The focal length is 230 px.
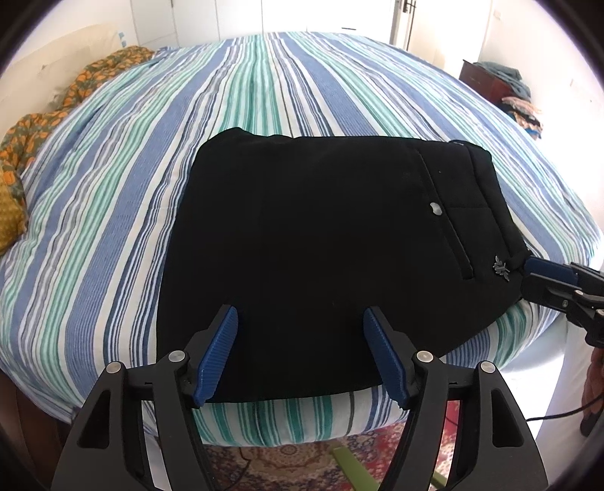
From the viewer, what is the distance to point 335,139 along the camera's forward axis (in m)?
0.19

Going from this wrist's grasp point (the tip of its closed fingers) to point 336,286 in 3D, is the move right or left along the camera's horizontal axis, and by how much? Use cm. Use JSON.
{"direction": "right", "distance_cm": 2.1}

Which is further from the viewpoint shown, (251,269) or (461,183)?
(461,183)

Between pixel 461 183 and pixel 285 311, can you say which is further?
pixel 461 183

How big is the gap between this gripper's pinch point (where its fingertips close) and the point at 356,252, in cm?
4.8

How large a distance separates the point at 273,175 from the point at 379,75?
52.6 cm

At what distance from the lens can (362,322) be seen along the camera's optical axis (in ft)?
0.38

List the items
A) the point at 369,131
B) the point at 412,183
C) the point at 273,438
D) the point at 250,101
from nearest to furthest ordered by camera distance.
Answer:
the point at 273,438, the point at 412,183, the point at 369,131, the point at 250,101

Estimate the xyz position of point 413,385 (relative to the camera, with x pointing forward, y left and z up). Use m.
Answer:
(0.061, -0.038, -0.044)

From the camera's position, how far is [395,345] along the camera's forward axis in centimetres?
8.0

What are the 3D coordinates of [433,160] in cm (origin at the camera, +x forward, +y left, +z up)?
(17.1, -12.0, 8.0)

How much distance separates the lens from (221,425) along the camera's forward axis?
116 millimetres

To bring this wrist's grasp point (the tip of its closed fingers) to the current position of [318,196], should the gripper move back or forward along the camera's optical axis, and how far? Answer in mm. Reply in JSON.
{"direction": "forward", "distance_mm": 27}

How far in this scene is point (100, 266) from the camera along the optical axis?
17.3 cm

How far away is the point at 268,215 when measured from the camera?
15.3 centimetres

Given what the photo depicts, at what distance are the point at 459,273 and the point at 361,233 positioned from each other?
0.236ft

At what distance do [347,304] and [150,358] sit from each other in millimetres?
136

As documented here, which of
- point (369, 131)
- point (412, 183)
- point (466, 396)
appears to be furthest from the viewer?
point (369, 131)

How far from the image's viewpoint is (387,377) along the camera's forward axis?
0.07 meters

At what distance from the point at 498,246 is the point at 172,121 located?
0.49 metres

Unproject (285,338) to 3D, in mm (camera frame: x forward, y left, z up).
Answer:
(115, 7, -46)

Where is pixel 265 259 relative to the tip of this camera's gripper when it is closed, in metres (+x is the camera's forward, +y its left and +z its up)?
(0.007, 0.020, 0.030)

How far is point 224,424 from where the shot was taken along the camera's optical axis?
0.12 metres

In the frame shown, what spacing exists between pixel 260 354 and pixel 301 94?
16.93 inches

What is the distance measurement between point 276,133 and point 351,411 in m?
0.32

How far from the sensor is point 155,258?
18.0 centimetres

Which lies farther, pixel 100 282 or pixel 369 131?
pixel 369 131
